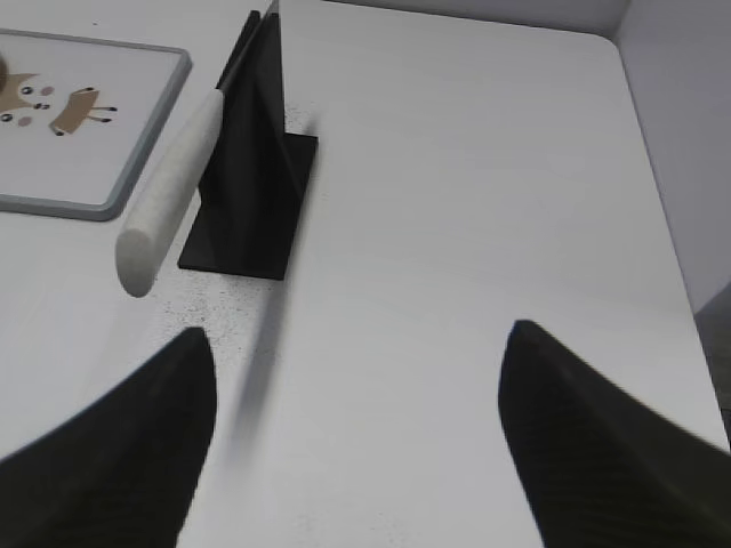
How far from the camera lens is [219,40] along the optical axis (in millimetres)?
590

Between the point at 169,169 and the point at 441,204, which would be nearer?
the point at 169,169

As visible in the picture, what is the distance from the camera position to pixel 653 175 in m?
0.513

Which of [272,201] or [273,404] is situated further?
[272,201]

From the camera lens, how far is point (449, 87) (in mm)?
569

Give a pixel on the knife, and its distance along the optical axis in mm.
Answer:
(171, 194), 263 mm

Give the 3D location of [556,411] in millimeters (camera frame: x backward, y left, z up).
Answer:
(-93, -31, -26)

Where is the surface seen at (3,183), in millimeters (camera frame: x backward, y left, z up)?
(-444, 286, 55)

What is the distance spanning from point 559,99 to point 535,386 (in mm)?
524

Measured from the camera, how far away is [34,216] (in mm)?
435

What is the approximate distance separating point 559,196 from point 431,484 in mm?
271

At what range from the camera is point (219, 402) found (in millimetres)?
356

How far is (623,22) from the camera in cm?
64.2

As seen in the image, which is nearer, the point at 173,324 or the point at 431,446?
the point at 431,446

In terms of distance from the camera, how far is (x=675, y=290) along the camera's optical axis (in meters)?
0.432

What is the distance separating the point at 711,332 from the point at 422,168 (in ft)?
0.849

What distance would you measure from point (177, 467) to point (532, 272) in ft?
1.225

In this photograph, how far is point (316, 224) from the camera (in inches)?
17.67
